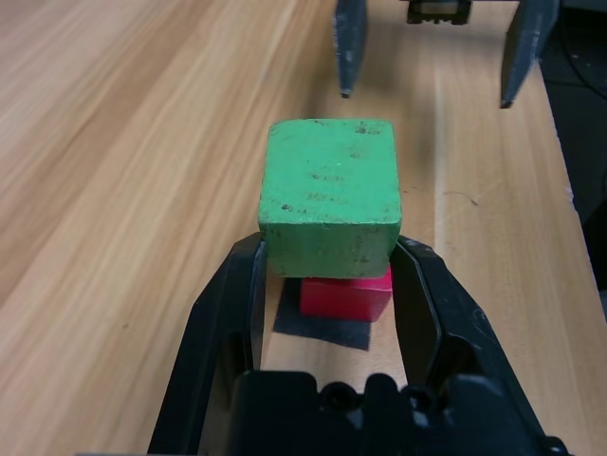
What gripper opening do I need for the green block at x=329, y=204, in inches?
1.5
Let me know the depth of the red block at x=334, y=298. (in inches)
6.8
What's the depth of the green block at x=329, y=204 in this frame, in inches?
4.1
